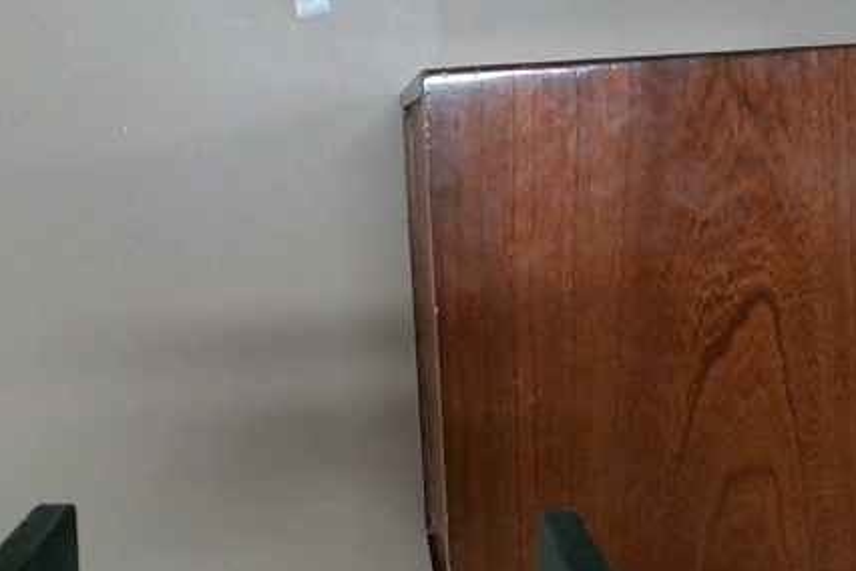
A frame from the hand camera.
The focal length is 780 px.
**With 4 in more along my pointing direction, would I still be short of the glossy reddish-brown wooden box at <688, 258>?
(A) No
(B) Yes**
B

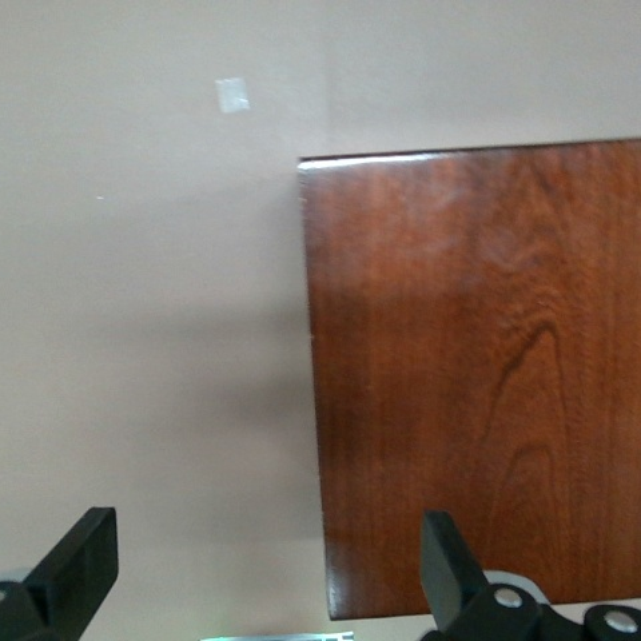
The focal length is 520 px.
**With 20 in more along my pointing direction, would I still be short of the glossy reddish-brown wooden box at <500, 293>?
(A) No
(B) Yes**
A

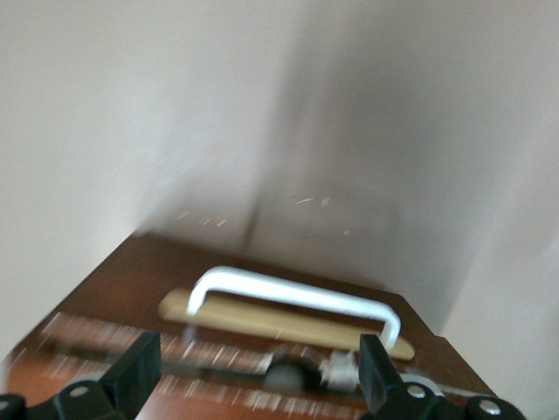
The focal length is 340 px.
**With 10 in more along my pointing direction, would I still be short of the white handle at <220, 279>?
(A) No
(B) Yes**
A

